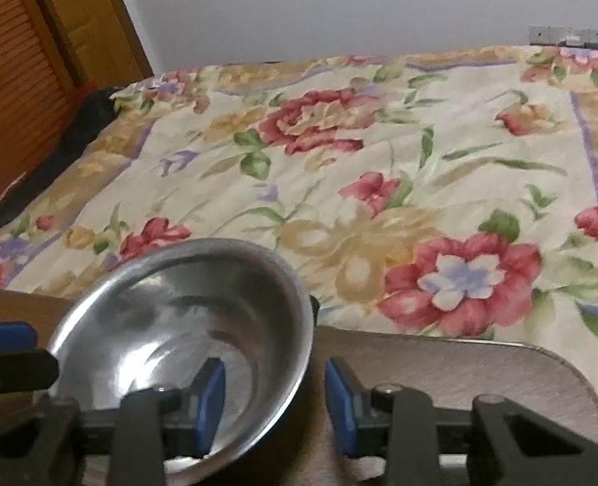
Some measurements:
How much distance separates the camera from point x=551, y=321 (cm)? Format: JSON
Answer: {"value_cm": 49.2}
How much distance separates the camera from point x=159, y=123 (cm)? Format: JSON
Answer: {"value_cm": 114.2}
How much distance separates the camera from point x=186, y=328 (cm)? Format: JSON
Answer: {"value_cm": 20.8}
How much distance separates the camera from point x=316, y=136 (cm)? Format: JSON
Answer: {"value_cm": 93.5}
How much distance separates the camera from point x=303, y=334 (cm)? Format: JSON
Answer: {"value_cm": 16.1}
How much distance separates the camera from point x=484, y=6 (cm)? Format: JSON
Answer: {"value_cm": 157.3}
